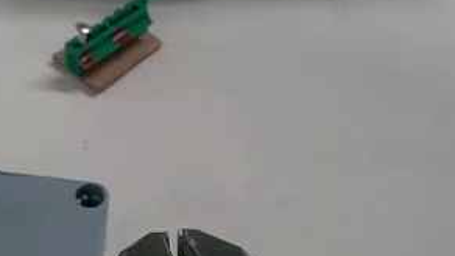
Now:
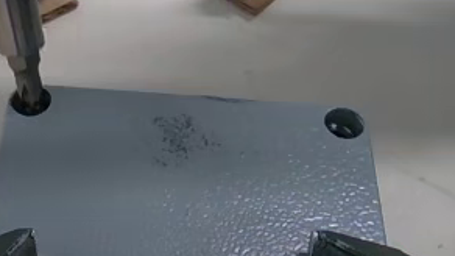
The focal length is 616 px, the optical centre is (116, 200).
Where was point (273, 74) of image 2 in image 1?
[106, 143]
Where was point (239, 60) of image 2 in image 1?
[79, 130]
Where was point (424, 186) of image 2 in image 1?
hidden
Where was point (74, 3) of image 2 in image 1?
out of view
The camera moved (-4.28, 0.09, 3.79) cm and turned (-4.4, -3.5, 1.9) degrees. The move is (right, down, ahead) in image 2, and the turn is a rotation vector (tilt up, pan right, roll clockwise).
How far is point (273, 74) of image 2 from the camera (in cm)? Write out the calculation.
Same point in image 1: (106, 143)
Lens distortion: small
With the camera's turn undone = (106, 143) rotated by (4.4, 3.5, -1.9) degrees = (141, 95)
Parallax in x = 141 - 273 = -132 px
Pixels from centre = 141 - 116 = 25 px
Depth = (focal length × move right - pixels from centre × move ahead) / parallax = (616 × (-4.28) - 25 × 3.79) / (-132) = (-2636.48 - 94.75) / (-132) = -2731.23 / (-132) = 20.7 cm
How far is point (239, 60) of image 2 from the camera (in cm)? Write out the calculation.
Same point in image 1: (79, 130)
Lens distortion: small
With the camera's turn undone = (79, 130) rotated by (4.4, 3.5, -1.9) degrees = (113, 82)
Parallax in x = 113 - 239 = -126 px
Pixels from centre = 113 - 116 = -3 px
Depth = (focal length × move right - pixels from centre × move ahead) / parallax = (616 × (-4.28) - (-3) × 3.79) / (-126) = (-2636.48 - (-11.37)) / (-126) = -2625.11 / (-126) = 20.8 cm
